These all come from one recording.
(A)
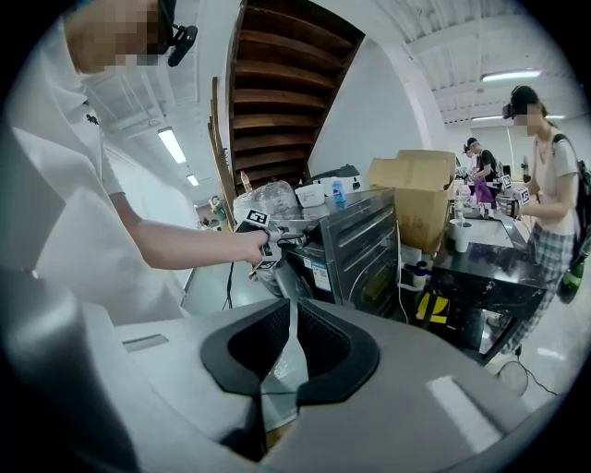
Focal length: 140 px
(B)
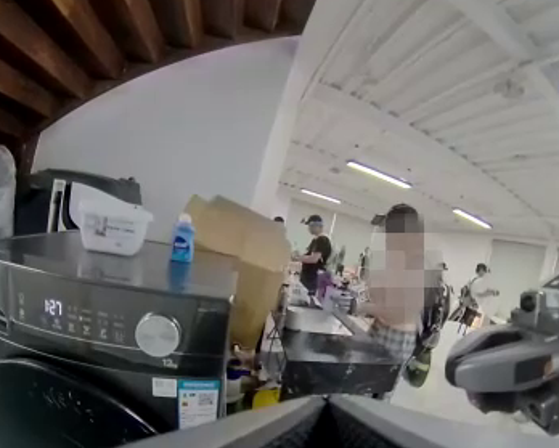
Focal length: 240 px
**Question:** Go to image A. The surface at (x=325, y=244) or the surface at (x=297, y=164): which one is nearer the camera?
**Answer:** the surface at (x=325, y=244)

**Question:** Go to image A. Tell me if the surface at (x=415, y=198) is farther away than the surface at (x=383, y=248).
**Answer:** yes

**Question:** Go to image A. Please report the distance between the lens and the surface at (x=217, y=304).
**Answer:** 144.3 cm

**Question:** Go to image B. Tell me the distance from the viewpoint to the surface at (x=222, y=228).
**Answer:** 117.2 cm

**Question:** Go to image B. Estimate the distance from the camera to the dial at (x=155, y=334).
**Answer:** 31.1 cm

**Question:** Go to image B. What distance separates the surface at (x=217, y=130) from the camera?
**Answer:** 175.5 cm

